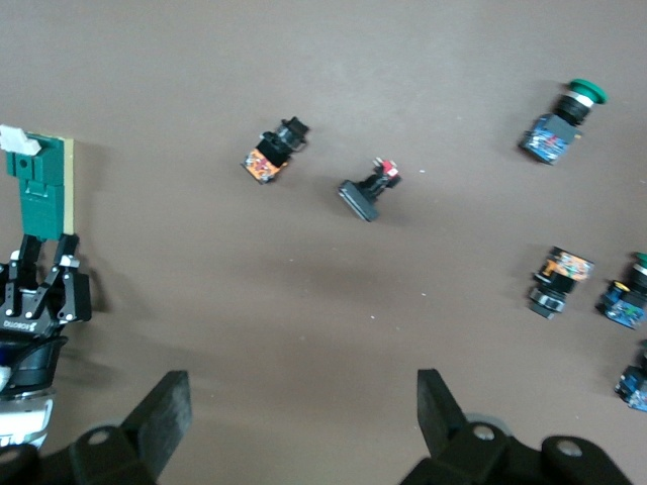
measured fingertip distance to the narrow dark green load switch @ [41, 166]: 0.422m
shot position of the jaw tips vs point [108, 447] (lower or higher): higher
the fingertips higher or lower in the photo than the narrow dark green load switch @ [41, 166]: lower
